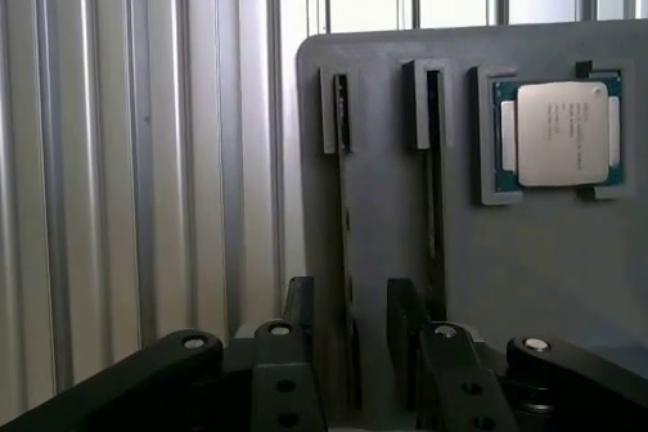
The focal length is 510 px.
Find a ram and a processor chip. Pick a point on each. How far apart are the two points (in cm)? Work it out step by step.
Ram: at (346, 207), depth ≈ 21.4 cm
Processor chip: at (558, 131), depth ≈ 20.5 cm
Difference across the image ≈ 9.1 cm
Depth difference = 21.4 - 20.5 = 0.9 cm
Straight-line distance = sqrt(difference across the image^2 + depth difference^2) = sqrt(9.1^2 + 0.9^2) = 9.1 cm
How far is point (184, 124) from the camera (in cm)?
22.6
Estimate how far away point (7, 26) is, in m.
0.224
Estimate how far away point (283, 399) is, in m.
0.081
